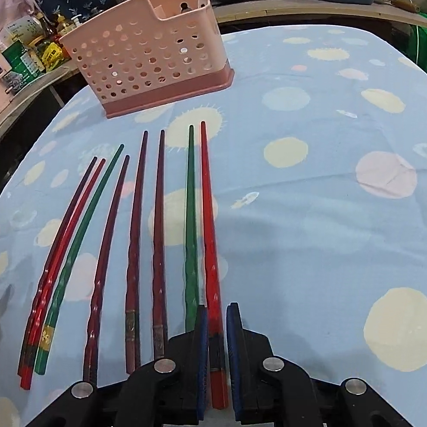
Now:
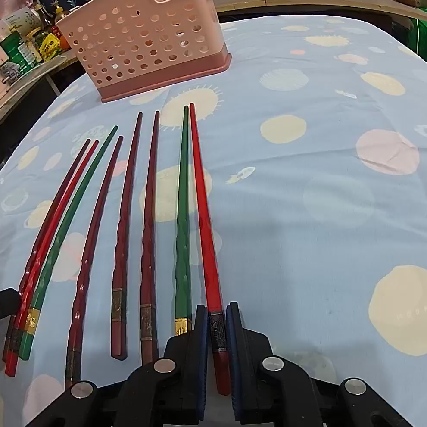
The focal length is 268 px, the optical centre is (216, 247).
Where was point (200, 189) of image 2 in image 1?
[206, 214]
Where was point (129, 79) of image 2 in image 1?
[134, 95]
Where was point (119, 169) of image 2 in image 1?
[127, 191]
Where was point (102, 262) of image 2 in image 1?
[114, 286]
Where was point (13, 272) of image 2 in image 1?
[25, 289]
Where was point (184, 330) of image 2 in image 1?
hidden
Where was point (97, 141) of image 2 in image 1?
[103, 160]
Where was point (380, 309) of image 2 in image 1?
[374, 329]
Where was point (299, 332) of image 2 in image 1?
[299, 351]
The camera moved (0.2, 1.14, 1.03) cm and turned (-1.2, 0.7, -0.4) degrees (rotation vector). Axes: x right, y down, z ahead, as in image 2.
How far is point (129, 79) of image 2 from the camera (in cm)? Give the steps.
Match in image 1: (134, 95)
Lens distortion: too large to triangulate
Depth by eye: about 27.7 cm
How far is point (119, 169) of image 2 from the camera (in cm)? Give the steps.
Match in image 1: (127, 191)
Lens distortion: too large to triangulate
Depth by eye: about 21.1 cm
